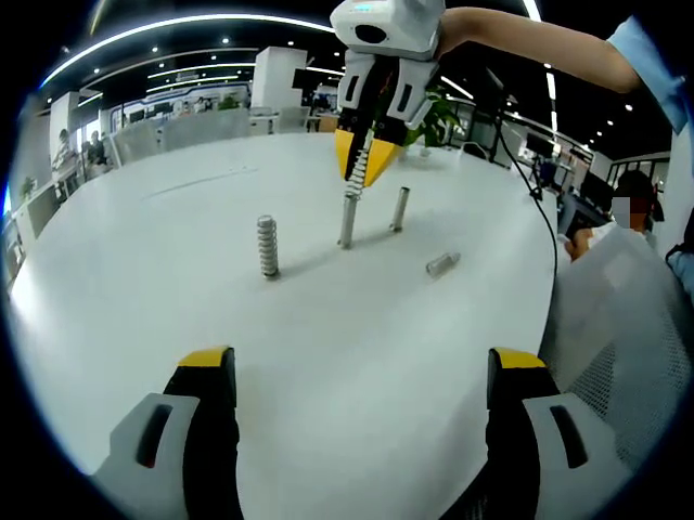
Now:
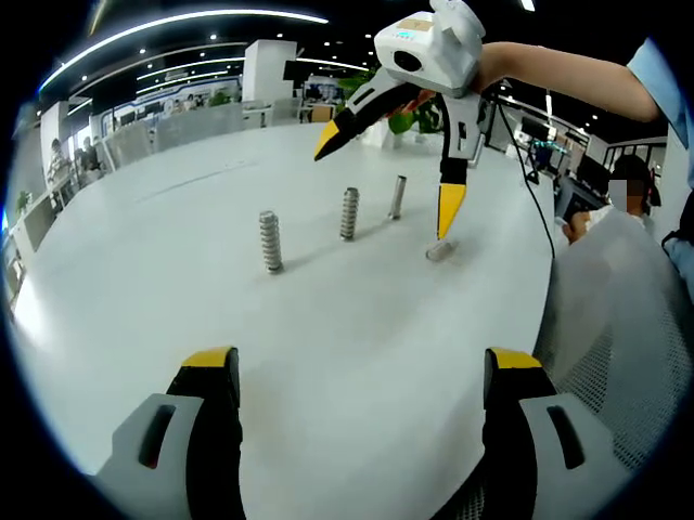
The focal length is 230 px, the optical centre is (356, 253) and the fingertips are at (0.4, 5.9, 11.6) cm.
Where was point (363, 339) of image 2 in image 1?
[359, 348]
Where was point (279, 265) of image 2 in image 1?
[275, 271]
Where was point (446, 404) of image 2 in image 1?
[447, 409]
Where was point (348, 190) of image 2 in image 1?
[347, 197]
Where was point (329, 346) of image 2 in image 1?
[324, 354]
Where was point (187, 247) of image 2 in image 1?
[184, 248]
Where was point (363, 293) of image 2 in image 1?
[360, 302]
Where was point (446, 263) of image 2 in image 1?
[447, 276]
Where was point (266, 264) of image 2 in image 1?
[262, 270]
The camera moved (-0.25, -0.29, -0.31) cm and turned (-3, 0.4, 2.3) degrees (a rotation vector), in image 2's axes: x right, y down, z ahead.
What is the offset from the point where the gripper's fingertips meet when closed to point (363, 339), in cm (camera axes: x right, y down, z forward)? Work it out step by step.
Same point in image 1: (359, 348)
Lens distortion: small
Corrected for the turn = (359, 348) rotated by (3, -0.4, -2.3) degrees = (361, 334)
Shift in y = 334 − 339 = -5 px, too small to triangulate
Depth by eye ≈ 16.1 cm
Right of the camera ≈ 0.6 cm
Down from the camera ≈ 6.3 cm
From the fingertips = (right, down, depth) − fingertips = (0.6, 6.3, 16.1) − (0.4, 5.9, 11.6) = (0.2, 0.4, 4.5) cm
Between the fingers? no
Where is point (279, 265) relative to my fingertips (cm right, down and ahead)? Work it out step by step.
Same point in image 1: (275, 271)
Lens distortion: small
Corrected for the turn = (275, 271) rotated by (3, -0.4, -2.3) degrees = (274, 262)
Shift in x = 274 − 279 = -5 px, too small to triangulate
Depth by eye ≈ 20.4 cm
Right of the camera ≈ -7.1 cm
Down from the camera ≈ 1.1 cm
From the fingertips = (right, down, depth) − fingertips = (-7.1, 1.1, 20.4) − (0.4, 5.9, 11.6) = (-7.5, -4.8, 8.8) cm
Between the fingers? no
